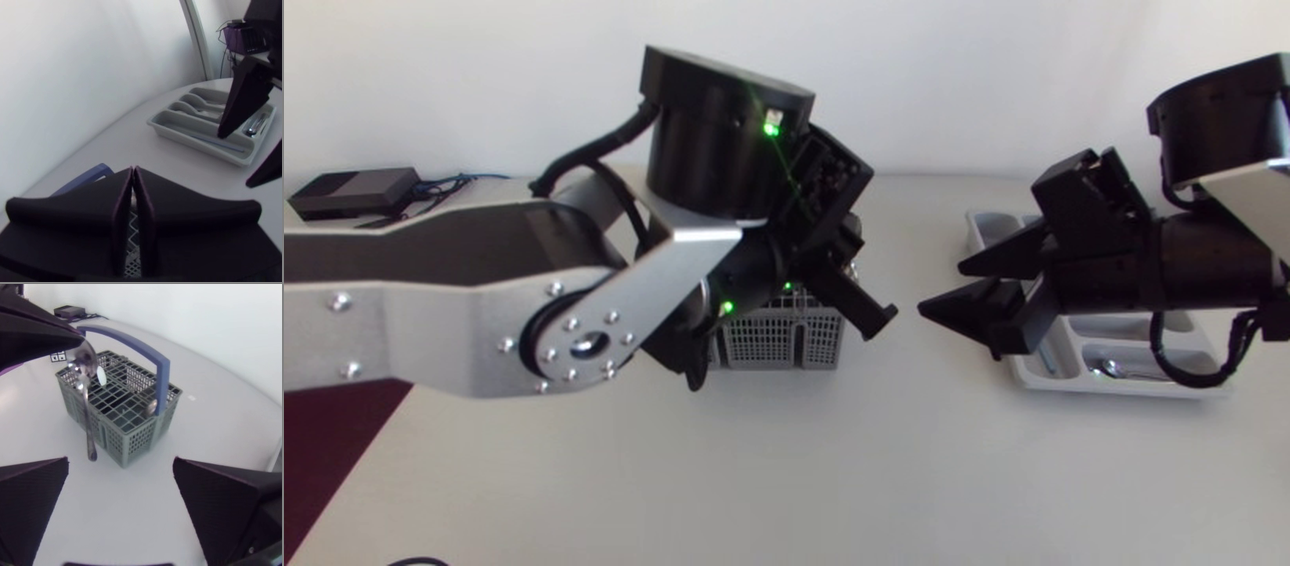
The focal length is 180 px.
Question: What depth does the camera see the surface at (273, 445) at? Report lengths in cm.
Answer: 40.6 cm

Question: Is the surface at (153, 321) or the surface at (87, 322) the nearer one?
Answer: the surface at (153, 321)

Question: What depth would a depth sensor at the camera report for the surface at (119, 521)? Report lengths in cm.
Answer: 27.6 cm

Question: Which lies at a shorter distance from the camera: the surface at (107, 332) or the surface at (229, 294)?
Answer: the surface at (107, 332)

